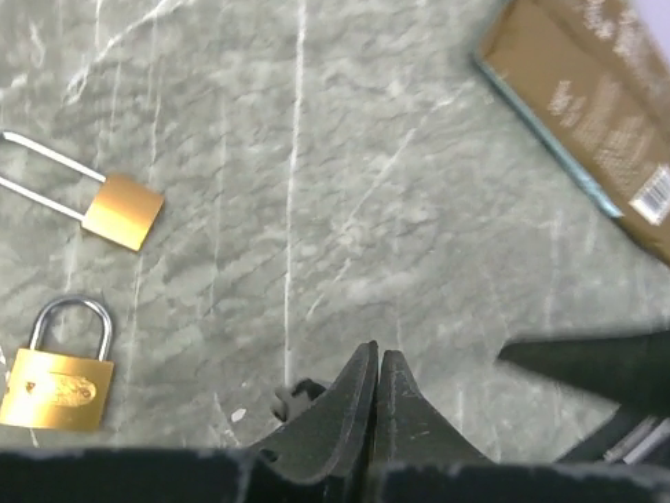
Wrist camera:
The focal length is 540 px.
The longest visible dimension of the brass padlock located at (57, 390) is 5.7 centimetres.
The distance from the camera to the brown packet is 42.7 centimetres.
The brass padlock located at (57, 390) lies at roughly 22.4 centimetres from the camera.
